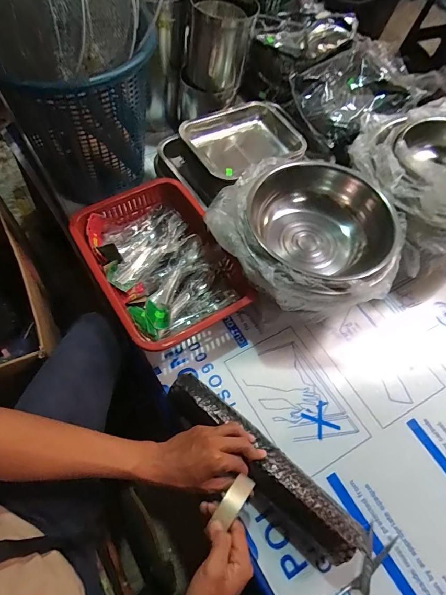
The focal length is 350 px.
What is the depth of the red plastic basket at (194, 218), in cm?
70.3
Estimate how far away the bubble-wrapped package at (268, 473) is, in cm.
55.1
